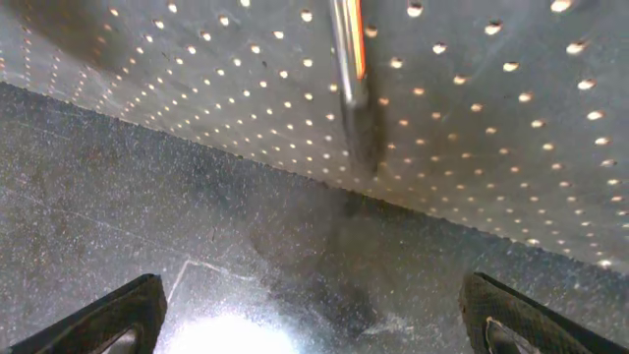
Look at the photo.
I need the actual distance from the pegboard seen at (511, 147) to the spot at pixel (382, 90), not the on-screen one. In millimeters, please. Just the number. 71
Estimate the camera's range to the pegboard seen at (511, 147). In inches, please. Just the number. 6.3
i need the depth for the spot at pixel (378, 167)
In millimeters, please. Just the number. 222
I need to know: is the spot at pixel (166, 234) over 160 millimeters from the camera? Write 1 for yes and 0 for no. 1
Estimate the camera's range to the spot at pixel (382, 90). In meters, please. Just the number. 0.154
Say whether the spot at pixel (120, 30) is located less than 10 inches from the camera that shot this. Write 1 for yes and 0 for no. 1
